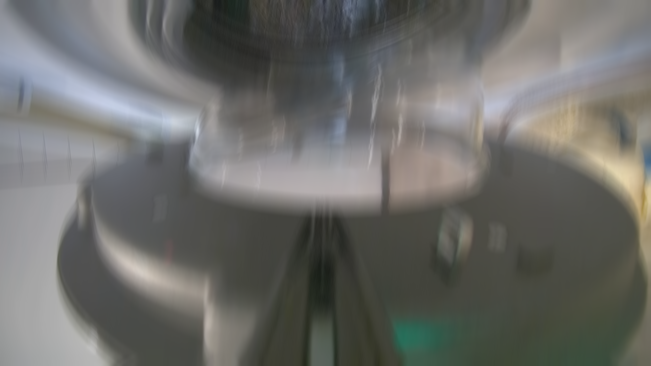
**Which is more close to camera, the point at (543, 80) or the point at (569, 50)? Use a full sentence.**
When the point at (543, 80) and the point at (569, 50) are compared by distance to the camera, the closer is the point at (569, 50).

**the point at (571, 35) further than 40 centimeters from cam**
No

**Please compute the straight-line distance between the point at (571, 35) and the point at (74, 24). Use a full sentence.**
The Euclidean distance from the point at (571, 35) to the point at (74, 24) measures 39.2 centimeters.

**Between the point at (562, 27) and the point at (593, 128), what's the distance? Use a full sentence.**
A straight line from the point at (562, 27) to the point at (593, 128) would be 25.3 centimeters long.

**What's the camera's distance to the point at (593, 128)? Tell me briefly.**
The point at (593, 128) sits 33.9 centimeters from the camera.

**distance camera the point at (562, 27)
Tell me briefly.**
The point at (562, 27) sits 18.6 centimeters from the camera.

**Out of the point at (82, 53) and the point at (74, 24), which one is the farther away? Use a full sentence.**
Of the point at (82, 53) and the point at (74, 24), the one farther from the camera is the point at (82, 53).

